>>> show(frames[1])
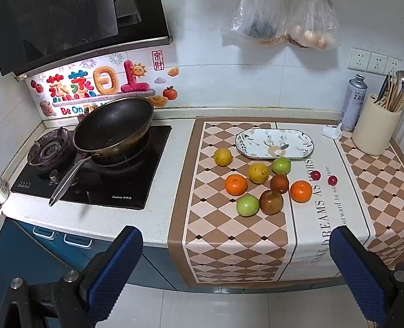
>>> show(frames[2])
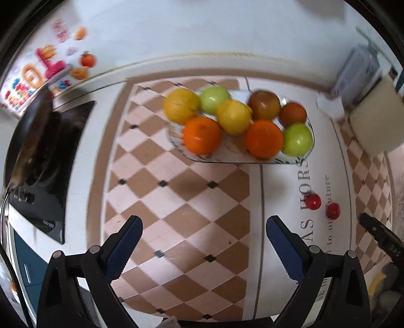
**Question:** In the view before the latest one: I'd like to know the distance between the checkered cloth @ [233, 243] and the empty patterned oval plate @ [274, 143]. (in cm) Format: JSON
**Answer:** {"value_cm": 40.7}

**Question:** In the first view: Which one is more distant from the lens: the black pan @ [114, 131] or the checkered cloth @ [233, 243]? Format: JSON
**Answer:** {"value": "black pan"}

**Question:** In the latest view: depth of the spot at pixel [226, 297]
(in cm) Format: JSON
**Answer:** {"value_cm": 19.2}

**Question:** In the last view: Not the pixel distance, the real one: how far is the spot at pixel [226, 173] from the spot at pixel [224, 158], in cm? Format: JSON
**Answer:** {"value_cm": 2.5}

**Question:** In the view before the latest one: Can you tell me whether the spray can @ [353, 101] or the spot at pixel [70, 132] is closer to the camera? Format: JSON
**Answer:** {"value": "spray can @ [353, 101]"}

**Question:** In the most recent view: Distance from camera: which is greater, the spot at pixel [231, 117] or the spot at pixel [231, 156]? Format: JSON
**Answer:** {"value": "spot at pixel [231, 156]"}

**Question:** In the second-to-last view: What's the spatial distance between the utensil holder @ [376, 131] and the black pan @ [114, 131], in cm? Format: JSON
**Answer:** {"value_cm": 97.0}

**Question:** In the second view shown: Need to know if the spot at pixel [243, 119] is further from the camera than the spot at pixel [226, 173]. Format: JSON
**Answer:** {"value": false}

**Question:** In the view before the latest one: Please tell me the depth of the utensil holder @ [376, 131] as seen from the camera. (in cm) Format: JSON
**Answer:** {"value_cm": 62.3}

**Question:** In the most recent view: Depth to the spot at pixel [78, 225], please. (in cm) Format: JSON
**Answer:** {"value_cm": 23.8}

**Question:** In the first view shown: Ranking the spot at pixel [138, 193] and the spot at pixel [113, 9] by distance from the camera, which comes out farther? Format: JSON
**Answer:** {"value": "spot at pixel [138, 193]"}

